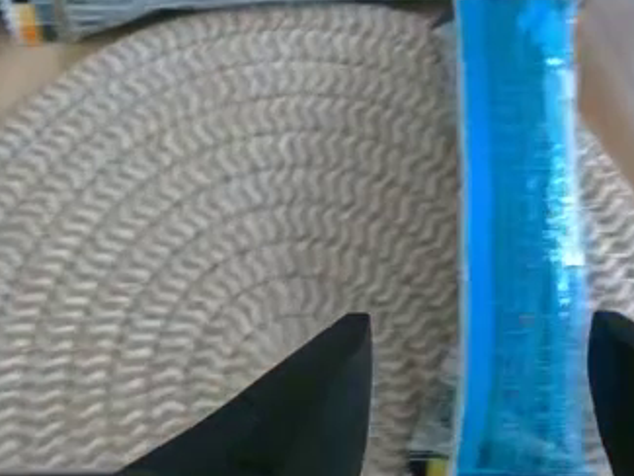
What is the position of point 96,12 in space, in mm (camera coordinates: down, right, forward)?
(-60, -57, 176)

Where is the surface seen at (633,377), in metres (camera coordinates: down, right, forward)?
(0.019, 0.042, 0.079)

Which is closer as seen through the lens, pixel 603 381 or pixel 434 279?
pixel 603 381

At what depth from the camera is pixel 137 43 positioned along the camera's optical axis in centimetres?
17.8

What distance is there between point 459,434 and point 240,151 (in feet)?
0.294

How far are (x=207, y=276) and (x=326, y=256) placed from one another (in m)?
0.030

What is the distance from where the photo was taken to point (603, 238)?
153 millimetres

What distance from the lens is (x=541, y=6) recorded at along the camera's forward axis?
0.140 metres

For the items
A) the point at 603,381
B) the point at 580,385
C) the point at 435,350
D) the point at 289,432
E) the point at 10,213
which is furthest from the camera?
the point at 10,213

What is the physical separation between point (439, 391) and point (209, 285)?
6.2 centimetres

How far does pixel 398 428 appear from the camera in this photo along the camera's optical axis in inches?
5.91

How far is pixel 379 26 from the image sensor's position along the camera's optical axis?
6.78 inches

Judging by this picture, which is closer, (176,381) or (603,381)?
(603,381)

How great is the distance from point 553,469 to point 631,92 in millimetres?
103

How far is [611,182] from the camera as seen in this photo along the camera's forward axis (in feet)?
0.515

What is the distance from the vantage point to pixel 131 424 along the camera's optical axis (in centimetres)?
15.9

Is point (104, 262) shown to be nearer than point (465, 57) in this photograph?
No

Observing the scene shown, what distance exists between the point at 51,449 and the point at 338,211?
0.088 m

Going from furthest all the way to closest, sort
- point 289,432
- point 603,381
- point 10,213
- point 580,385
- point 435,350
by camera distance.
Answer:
1. point 10,213
2. point 435,350
3. point 580,385
4. point 603,381
5. point 289,432

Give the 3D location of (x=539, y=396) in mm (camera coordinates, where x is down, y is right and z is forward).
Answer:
(34, 48, 131)

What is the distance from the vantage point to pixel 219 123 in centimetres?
17.2

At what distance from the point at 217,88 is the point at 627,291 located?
119mm

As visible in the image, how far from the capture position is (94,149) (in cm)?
17.4
